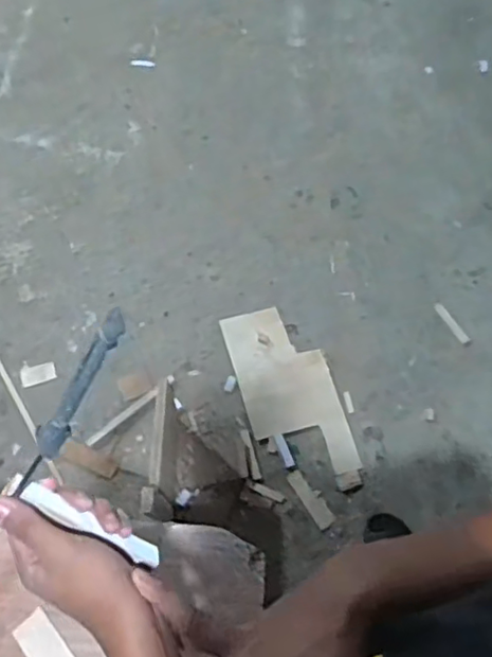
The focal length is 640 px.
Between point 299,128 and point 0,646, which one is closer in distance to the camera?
point 0,646

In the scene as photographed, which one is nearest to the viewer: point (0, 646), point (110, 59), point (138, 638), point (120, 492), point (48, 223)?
point (138, 638)

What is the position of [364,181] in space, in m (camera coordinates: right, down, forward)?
(0.339, -0.420, 1.840)

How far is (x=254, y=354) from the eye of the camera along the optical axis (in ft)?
5.317

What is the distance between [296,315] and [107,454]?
0.599 meters

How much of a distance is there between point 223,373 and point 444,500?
603 mm

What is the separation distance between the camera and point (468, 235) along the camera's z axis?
1.777 m

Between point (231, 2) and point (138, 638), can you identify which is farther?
point (231, 2)

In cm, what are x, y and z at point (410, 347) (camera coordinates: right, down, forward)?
(42.8, 4.8, 167.9)

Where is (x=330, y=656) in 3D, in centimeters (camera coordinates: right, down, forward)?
(5.2, 20.2, 39.4)

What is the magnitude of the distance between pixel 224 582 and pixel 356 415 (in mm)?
874

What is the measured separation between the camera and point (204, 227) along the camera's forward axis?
5.773ft

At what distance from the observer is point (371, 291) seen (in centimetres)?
172.0

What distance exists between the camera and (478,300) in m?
1.718

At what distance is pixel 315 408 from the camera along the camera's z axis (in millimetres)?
1593

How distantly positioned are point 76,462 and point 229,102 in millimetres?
1114

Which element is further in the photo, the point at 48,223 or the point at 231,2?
the point at 231,2

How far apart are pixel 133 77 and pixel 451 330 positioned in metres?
1.194

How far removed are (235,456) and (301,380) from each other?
25.5 cm

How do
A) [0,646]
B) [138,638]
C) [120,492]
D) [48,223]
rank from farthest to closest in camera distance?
1. [48,223]
2. [120,492]
3. [0,646]
4. [138,638]

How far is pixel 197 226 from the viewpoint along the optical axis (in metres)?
1.762

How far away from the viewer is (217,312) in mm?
1691

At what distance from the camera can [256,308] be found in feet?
5.576
